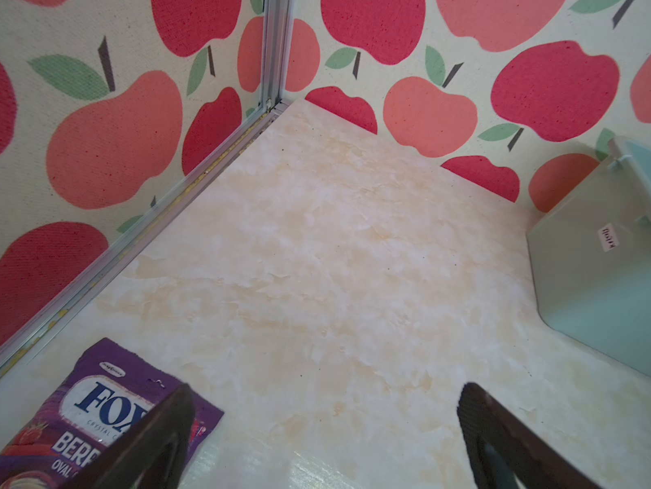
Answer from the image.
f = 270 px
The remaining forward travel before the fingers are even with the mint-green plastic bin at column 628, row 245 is 23 cm.
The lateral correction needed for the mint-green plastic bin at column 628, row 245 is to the right.
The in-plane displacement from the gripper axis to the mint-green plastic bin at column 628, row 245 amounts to 37 cm to the right and 7 cm down.
